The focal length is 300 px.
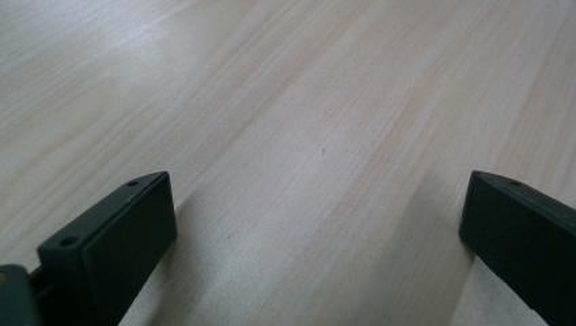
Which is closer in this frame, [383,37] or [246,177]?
[246,177]

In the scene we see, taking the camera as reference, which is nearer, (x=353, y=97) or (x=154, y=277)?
(x=154, y=277)

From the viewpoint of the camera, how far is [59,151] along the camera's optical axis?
11.2 centimetres

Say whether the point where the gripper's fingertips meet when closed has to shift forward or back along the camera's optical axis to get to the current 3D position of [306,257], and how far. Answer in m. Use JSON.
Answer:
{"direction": "back", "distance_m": 0.019}

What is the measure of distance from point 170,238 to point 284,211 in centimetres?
3.7

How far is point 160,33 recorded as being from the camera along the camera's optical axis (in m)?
0.141

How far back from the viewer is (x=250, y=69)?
13.1cm

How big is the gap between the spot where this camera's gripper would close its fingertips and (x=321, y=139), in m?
0.017

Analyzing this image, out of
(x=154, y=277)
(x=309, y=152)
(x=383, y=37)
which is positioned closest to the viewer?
(x=154, y=277)

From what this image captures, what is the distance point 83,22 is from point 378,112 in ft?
0.487

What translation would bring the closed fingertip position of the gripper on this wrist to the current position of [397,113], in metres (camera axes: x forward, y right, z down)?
(0.006, 0.035, -0.028)

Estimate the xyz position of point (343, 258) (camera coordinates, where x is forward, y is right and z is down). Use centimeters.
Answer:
(9.4, 1.7, 3.0)

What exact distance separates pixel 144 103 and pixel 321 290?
10.0 cm

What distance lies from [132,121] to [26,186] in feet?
0.139

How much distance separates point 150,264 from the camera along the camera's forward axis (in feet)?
0.232

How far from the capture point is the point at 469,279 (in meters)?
0.091

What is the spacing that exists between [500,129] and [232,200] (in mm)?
107

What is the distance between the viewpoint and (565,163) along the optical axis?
109 mm

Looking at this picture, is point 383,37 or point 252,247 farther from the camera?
point 383,37

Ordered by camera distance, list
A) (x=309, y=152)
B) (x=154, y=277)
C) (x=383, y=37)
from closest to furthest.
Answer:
(x=154, y=277)
(x=309, y=152)
(x=383, y=37)

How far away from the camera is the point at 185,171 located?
0.356ft

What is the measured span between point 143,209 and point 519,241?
0.087m

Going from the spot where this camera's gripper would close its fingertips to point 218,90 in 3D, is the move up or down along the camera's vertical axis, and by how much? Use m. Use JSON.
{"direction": "up", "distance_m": 0.039}

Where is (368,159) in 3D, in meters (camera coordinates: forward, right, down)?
(0.110, 0.030, -0.001)

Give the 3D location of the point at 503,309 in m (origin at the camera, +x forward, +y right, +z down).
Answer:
(0.087, 0.064, 0.043)

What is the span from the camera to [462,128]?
11.6cm

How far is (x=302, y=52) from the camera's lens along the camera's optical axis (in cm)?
13.5
